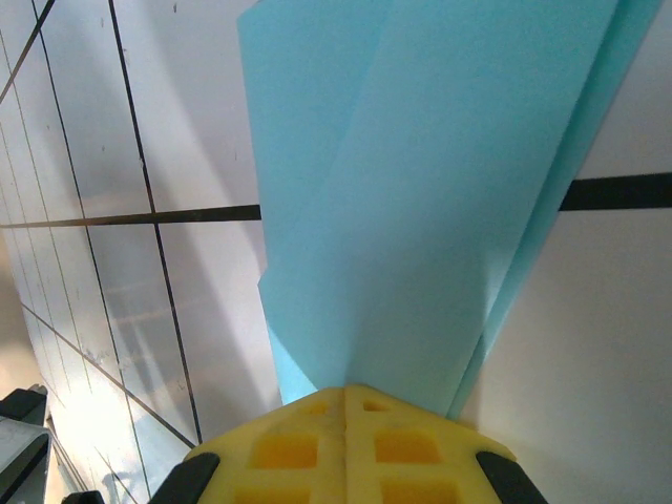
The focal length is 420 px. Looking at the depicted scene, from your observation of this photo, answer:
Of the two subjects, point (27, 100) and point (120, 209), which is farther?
point (27, 100)

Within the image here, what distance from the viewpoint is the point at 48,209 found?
28.4 cm

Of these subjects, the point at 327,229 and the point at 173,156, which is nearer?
the point at 327,229

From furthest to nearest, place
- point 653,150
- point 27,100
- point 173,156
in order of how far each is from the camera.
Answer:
1. point 27,100
2. point 173,156
3. point 653,150

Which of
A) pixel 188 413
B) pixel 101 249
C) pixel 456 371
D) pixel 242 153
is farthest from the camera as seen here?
pixel 101 249

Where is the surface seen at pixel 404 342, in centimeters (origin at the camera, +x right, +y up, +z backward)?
(1.3, -1.6, -7.8)

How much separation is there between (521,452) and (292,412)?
1.57 inches

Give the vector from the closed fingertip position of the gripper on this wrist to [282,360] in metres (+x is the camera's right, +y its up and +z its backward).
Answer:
(-0.016, 0.007, -0.015)

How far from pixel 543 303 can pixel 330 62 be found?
56 millimetres

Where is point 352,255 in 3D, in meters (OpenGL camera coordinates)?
(0.003, 0.000, -0.083)

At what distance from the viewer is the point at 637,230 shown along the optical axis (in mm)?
49

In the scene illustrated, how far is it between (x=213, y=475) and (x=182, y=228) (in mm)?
95

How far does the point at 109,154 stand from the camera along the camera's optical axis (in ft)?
0.57

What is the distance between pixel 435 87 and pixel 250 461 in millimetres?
64

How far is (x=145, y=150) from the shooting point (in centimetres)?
14.6

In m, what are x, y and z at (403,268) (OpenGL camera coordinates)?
(0.012, -0.002, -0.074)

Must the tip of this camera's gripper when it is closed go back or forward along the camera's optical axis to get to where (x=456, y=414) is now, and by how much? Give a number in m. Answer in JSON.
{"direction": "back", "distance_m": 0.019}

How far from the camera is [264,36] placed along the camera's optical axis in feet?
0.29

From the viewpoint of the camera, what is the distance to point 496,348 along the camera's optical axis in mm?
66

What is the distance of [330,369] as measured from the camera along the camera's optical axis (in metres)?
0.10

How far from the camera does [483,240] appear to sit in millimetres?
63

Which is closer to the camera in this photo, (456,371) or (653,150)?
(653,150)

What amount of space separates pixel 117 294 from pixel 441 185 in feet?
0.65

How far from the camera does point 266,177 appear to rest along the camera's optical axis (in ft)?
0.33

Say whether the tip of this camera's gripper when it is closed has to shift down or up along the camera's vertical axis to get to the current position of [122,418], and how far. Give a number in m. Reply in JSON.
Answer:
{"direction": "down", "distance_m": 0.070}

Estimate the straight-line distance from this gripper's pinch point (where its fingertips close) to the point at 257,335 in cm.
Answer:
3.7

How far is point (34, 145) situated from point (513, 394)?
326mm
